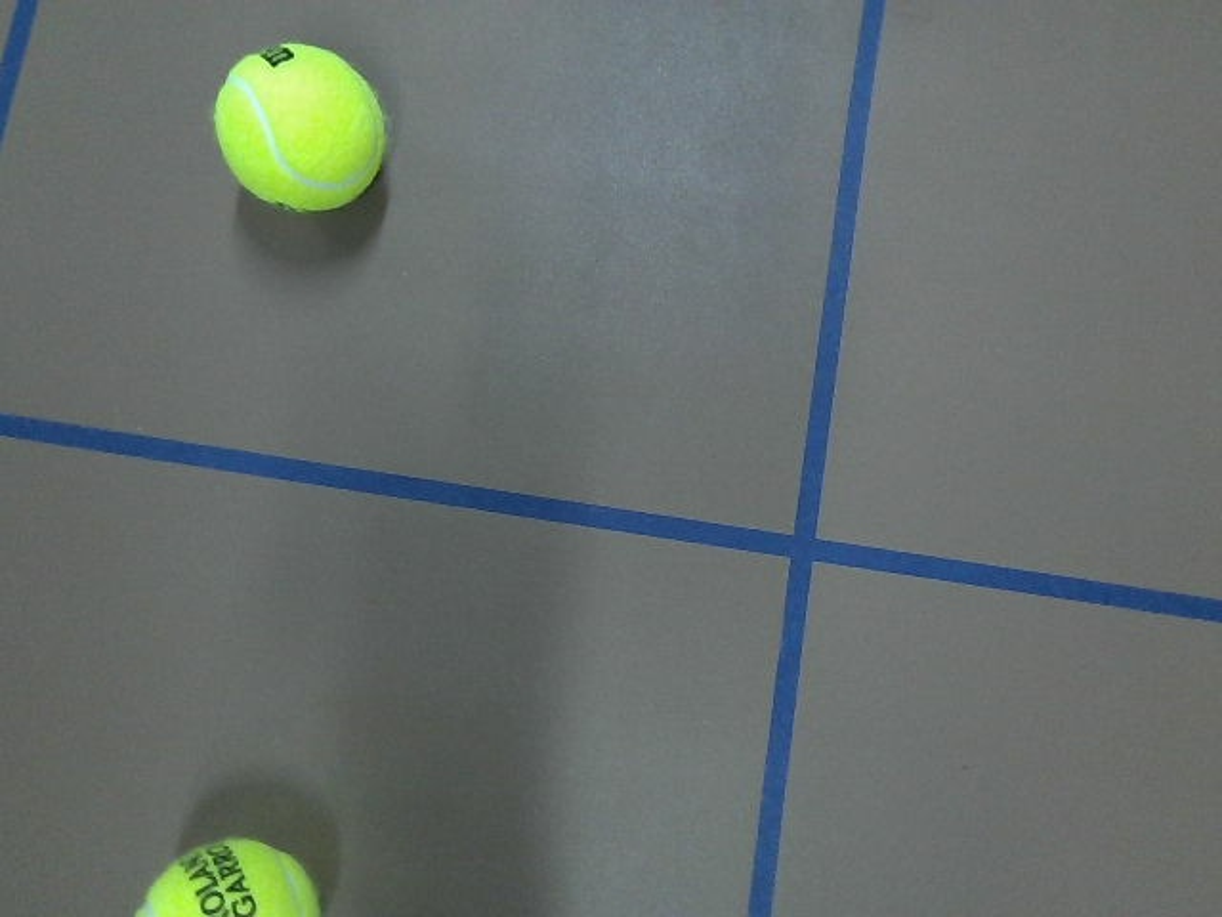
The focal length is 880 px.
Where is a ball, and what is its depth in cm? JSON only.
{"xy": [298, 119], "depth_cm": 35.1}
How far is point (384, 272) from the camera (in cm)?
40.5
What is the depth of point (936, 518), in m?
0.395
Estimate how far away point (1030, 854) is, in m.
0.380
